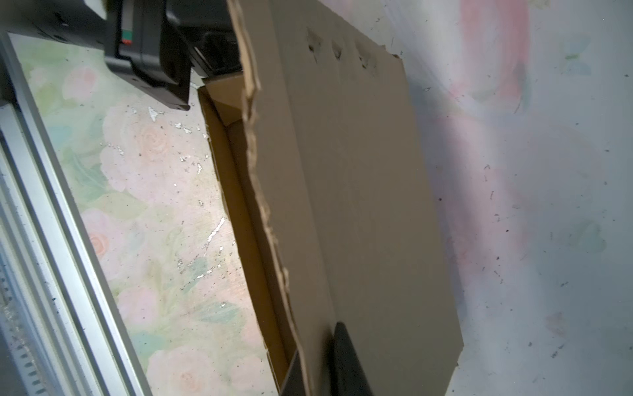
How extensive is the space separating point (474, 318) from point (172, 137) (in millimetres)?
407

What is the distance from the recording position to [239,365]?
10.62 inches

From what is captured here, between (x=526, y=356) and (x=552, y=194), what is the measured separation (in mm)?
187

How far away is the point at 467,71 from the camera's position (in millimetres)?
253

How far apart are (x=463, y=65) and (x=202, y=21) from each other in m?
0.267

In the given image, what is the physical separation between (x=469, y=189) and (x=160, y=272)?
374mm

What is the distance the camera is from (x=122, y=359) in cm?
26.9

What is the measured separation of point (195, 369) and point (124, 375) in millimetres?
86

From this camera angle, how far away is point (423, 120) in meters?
0.256

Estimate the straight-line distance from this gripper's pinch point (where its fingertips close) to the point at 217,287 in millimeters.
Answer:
213

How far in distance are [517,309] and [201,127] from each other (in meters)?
0.423

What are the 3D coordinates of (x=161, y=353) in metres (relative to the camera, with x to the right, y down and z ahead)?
(-0.195, 0.165, 0.269)

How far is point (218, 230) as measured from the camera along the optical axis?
260 mm

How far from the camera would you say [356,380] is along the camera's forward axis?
0.065m

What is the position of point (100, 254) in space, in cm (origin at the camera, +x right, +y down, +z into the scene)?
(-26.0, 5.2, 26.1)

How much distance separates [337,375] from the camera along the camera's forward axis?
6.9 centimetres

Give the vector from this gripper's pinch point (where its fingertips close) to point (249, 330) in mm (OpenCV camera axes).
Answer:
(-87, 88, 173)

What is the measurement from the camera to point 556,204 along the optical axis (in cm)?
26.2

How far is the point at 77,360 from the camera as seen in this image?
0.269 m

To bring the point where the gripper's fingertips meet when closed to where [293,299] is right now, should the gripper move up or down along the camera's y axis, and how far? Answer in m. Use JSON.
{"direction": "up", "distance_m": 0.023}

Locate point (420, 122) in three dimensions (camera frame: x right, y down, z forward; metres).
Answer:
(0.113, -0.090, 0.256)

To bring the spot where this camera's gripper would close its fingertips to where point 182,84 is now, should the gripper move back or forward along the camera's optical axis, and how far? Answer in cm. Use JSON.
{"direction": "forward", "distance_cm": 6.1}
